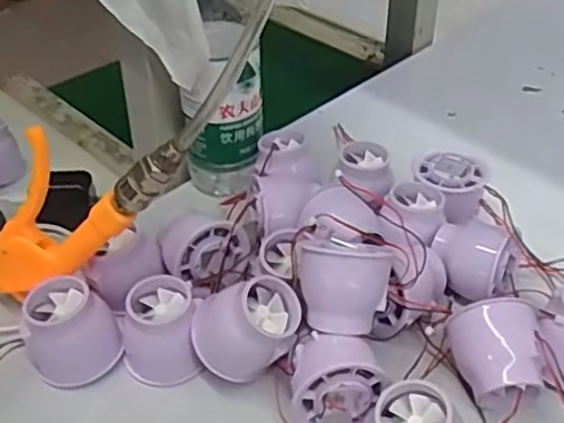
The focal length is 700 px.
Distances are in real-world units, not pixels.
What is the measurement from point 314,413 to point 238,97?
0.803 feet

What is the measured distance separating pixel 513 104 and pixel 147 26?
37.5cm

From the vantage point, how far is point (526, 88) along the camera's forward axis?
706 millimetres

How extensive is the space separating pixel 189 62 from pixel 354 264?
190 mm

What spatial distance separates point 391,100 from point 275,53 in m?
0.304

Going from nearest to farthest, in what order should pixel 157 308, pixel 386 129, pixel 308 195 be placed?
pixel 157 308 < pixel 308 195 < pixel 386 129

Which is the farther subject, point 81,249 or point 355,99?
point 355,99

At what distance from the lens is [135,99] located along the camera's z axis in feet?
1.876

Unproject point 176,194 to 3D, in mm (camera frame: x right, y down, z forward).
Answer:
(-89, -15, 593)

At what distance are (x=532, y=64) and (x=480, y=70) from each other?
60 mm

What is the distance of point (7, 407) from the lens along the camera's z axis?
0.441m

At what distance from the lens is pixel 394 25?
780mm

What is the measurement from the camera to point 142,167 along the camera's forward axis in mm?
407

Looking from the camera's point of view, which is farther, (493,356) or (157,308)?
(157,308)

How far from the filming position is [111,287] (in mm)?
477

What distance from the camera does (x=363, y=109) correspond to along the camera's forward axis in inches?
26.90

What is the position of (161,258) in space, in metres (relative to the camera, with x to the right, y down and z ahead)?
(-0.083, 0.033, 0.489)

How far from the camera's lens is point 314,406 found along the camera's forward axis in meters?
0.396

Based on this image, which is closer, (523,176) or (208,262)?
(208,262)

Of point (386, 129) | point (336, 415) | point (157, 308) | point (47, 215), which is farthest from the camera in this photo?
point (386, 129)

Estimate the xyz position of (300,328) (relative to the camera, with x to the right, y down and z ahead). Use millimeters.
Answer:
(11, 71, 421)

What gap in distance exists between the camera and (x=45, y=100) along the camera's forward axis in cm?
77.2

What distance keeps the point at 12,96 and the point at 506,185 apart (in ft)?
1.811
